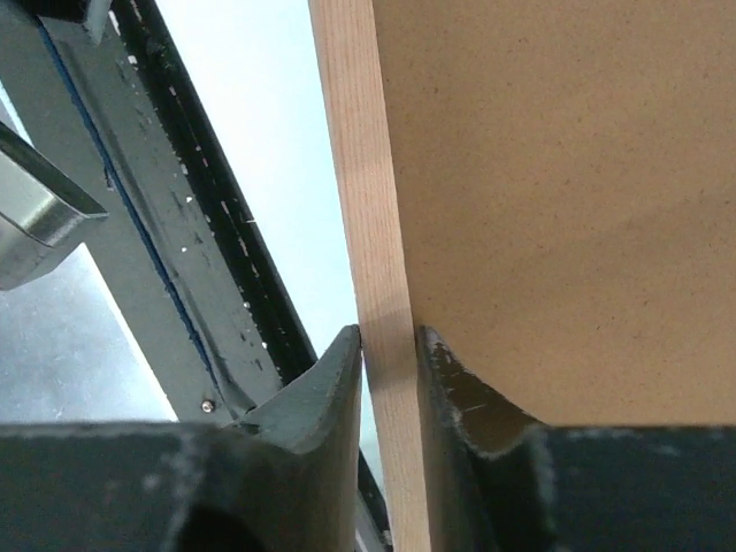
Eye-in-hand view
(1) Tell me whether the spot at pixel (140, 209) is closer to the camera than the spot at pixel (90, 400).
Options: No | Yes
Solution: Yes
(2) The spot at pixel (201, 360) vs the spot at pixel (197, 121): how much deeper into the scene is the first?
Options: 10.1 centimeters | 3.1 centimeters | 5.6 centimeters
Solution: 5.6 centimeters
(3) Depth reading at the spot at pixel (311, 468)?
Options: 11.1 centimeters | 6.8 centimeters
Solution: 6.8 centimeters
